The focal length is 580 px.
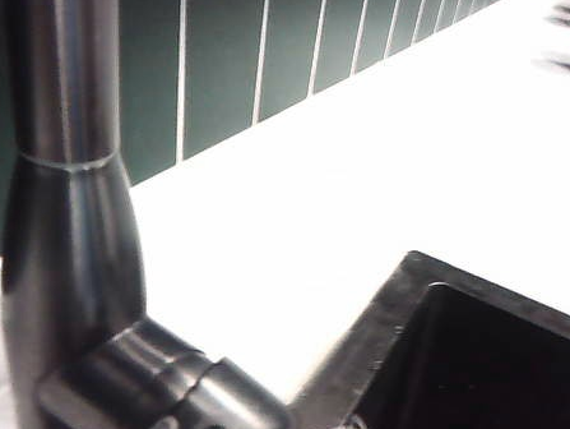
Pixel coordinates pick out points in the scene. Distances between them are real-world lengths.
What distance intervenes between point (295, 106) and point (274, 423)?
311 millimetres

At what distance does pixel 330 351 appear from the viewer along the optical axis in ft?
0.987

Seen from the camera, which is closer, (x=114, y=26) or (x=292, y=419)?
(x=114, y=26)

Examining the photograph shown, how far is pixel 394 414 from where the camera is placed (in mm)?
384

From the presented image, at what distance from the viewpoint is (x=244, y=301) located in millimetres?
325

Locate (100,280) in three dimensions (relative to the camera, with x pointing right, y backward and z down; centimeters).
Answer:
(-5.0, -16.0, 1.8)

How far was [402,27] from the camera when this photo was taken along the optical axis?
577mm

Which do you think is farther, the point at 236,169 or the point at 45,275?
the point at 236,169

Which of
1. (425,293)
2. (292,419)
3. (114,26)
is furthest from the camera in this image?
(425,293)

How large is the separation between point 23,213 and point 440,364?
298 millimetres

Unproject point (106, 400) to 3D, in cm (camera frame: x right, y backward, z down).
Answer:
(-4.9, -16.2, 5.1)

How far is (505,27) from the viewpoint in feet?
3.139

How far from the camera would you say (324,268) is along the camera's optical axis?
1.181ft

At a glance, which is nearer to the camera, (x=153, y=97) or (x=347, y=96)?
(x=153, y=97)

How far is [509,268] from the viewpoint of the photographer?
15.19 inches

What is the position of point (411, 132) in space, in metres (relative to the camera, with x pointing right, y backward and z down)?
(0.123, -0.556, -0.080)

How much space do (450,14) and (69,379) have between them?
67.6cm

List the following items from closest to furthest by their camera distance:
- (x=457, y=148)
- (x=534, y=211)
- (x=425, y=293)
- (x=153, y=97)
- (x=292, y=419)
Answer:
(x=292, y=419)
(x=153, y=97)
(x=425, y=293)
(x=534, y=211)
(x=457, y=148)

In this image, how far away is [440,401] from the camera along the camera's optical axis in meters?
0.388

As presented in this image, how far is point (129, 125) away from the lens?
28.5cm

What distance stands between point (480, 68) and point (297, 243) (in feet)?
1.685

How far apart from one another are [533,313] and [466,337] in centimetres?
4.4

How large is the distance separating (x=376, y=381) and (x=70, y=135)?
21.1 centimetres
